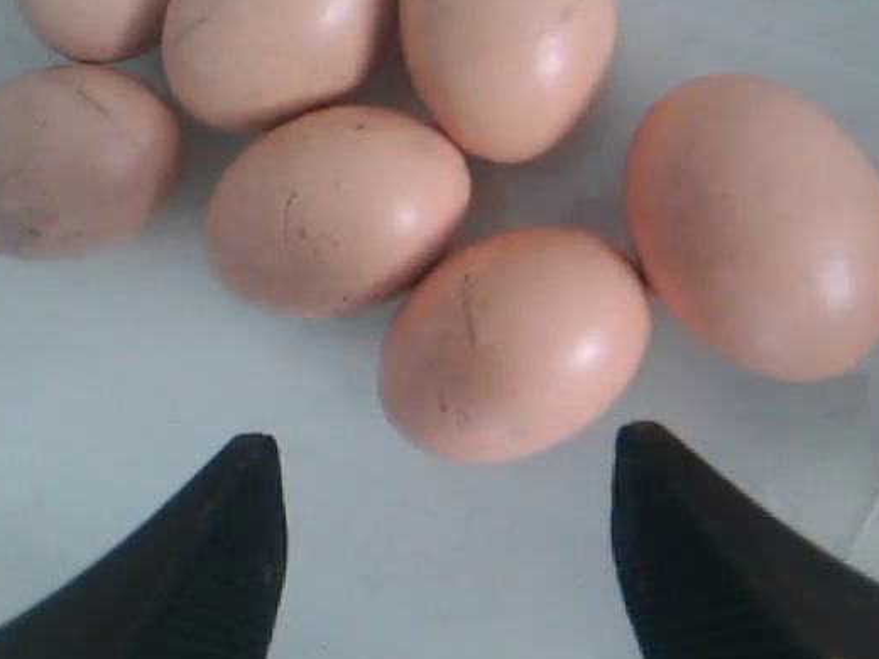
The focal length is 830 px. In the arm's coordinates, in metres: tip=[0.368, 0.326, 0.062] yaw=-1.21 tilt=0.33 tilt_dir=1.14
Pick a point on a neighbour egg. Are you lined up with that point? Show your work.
Neighbour egg: pixel (514, 345)
Going straight down, the gripper lands at: (482, 422)
Gap right in the picture: about 0.005 m
Gap up in the picture: about 0.014 m
Picture right, in the arm's axes = (cos(yaw), sin(yaw)) = (cos(-1.21), sin(-1.21)) = (0.353, -0.936)
Picture up, in the arm's axes = (-sin(yaw), cos(yaw)) = (0.936, 0.353)
Move = gap right * picture right + gap up * picture up = 0.005 * (0.353, -0.936) + 0.014 * (0.936, 0.353) = (0.015, 0.000) m
New position = tip + move = (0.368, 0.326) + (0.015, 0.000) = (0.383, 0.326) m
Distance to move = sqrt(0.015^2 + 0.000^2) = 0.015 m
Lined up (within 0.02 m)? 0.015 < 0.02, so yes
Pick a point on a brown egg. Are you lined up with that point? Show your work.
Brown egg: pixel (60, 163)
Going straight down, the gripper lands at: (482, 422)
Gap right in the picture: about -0.091 m
Gap up in the picture: about 0.044 m
Picture right, in the arm's axes = (cos(yaw), sin(yaw)) = (cos(-1.21), sin(-1.21)) = (0.353, -0.936)
Picture up, in the arm's axes = (-sin(yaw), cos(yaw)) = (0.936, 0.353)
Move = gap right * picture right + gap up * picture up = -0.091 * (0.353, -0.936) + 0.044 * (0.936, 0.353) = (0.009, 0.101) m
New position = tip + move = (0.368, 0.326) + (0.009, 0.101) = (0.377, 0.427) m
Distance to move = sqrt(0.009^2 + 0.101^2) = 0.101 m
Lined up (within 0.02 m)? 0.101 >= 0.02, so no
